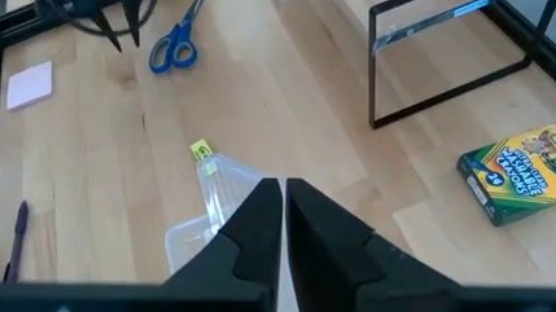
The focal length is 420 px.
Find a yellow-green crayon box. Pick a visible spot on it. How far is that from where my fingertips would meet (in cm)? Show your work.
Where the fingertips would meet: pixel (275, 200), depth: about 10.9 cm
Yellow-green crayon box: pixel (530, 174), depth: about 40.2 cm
Ahead = object depth - fingertip depth = 40.2 - 10.9 = 29.3 cm
Right of the fingertips: about 27.6 cm
Down from the fingertips: about 2.6 cm
Straight-line distance = sqrt(ahead^2 + right^2 + down^2) = sqrt(29.3^2 + 27.6^2 + 2.6^2) = 40.3 cm
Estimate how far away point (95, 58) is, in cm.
68.9
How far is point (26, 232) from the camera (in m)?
0.534
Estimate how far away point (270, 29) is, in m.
0.634
